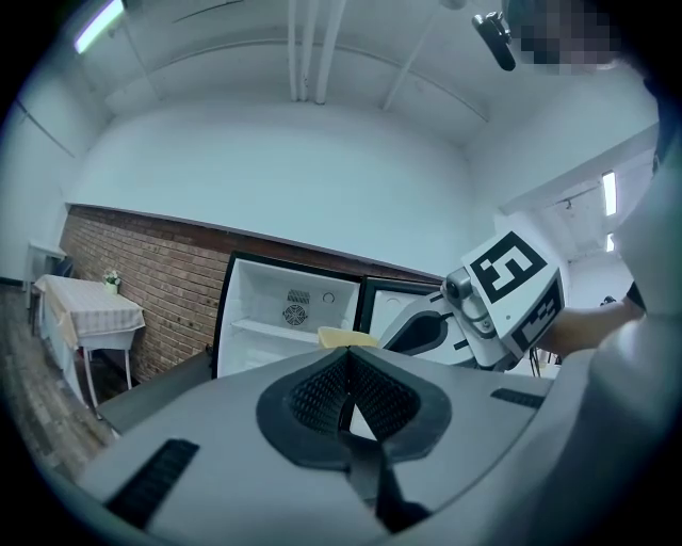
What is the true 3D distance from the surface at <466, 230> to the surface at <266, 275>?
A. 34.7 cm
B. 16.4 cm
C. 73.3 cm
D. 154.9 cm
D
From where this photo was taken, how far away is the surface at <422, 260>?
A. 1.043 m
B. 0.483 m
A
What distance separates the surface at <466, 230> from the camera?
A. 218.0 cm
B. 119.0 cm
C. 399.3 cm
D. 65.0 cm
B
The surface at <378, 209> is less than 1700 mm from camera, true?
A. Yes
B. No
A
